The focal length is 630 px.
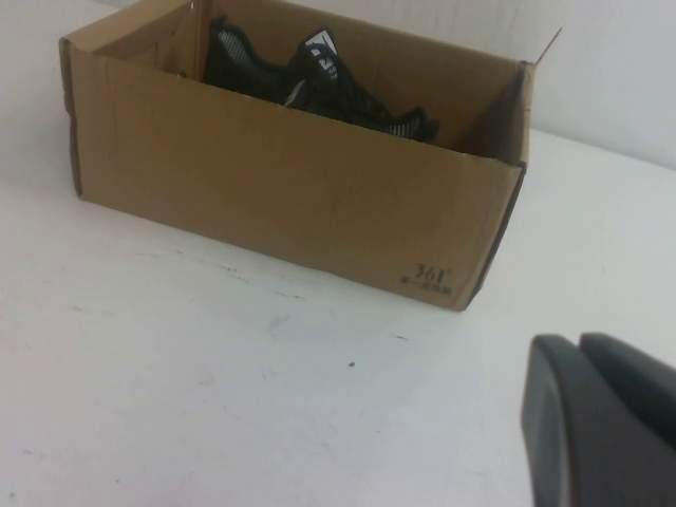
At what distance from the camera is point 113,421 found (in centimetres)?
35.1

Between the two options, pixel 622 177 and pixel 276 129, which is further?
pixel 622 177

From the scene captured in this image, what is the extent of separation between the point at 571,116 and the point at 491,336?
1.341 ft

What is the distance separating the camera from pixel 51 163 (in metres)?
0.562

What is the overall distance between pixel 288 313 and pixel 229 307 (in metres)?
0.041

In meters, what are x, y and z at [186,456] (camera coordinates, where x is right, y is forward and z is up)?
(-0.075, 0.338, -0.104)

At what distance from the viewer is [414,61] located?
1.903 feet

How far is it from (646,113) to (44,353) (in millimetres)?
660

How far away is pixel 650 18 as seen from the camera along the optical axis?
0.661m

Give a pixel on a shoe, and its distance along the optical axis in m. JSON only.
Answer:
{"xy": [317, 79], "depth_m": 0.542}

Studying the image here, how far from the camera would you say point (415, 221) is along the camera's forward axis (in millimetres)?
438

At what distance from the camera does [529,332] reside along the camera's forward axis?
1.488 feet

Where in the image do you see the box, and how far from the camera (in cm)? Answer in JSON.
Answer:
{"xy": [285, 185], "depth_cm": 45.2}

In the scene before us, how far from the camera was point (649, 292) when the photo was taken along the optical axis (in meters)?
0.513

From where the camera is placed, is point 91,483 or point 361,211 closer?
point 91,483

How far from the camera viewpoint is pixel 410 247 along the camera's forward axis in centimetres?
45.2

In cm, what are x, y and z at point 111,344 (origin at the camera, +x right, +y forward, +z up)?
(-13.5, 39.6, -5.2)

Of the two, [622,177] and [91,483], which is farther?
[622,177]

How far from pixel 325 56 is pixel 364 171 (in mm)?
174
